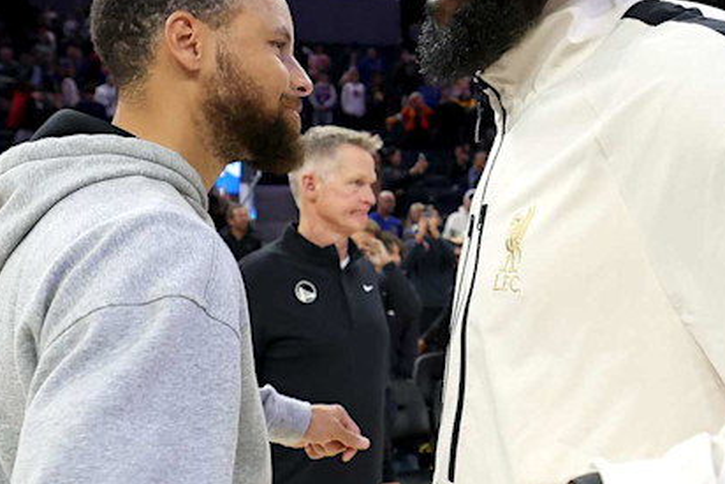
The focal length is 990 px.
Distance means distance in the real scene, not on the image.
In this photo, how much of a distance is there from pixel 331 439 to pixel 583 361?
3.87 ft

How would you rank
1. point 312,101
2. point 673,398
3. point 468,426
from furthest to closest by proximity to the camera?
point 312,101 → point 468,426 → point 673,398

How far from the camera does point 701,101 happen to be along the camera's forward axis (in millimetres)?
966

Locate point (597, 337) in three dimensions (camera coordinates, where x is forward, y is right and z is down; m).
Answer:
(1.06, 0.25, 0.10)

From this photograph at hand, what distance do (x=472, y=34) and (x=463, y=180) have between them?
1325cm

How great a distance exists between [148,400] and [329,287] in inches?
107

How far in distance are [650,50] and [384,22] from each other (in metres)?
22.8

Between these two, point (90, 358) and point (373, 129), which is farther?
point (373, 129)

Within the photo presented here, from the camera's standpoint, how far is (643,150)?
40.1 inches

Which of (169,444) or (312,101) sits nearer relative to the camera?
(169,444)

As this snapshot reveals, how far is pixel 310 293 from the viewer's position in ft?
12.5

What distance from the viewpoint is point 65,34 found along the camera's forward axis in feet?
63.2

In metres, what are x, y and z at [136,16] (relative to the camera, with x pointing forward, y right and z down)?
(1.72, -0.40, -0.40)

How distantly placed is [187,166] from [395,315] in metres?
4.38

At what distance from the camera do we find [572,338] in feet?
3.53

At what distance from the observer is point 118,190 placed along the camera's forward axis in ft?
4.65

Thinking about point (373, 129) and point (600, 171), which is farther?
point (373, 129)

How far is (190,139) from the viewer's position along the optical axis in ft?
5.60

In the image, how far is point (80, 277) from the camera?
1.23 meters

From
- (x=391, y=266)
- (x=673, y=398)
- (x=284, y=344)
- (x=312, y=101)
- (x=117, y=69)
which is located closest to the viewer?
(x=673, y=398)

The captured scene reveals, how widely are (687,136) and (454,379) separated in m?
0.44

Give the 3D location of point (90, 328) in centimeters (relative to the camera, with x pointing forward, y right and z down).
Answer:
(117, -32, 10)

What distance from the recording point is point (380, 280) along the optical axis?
5.84 m
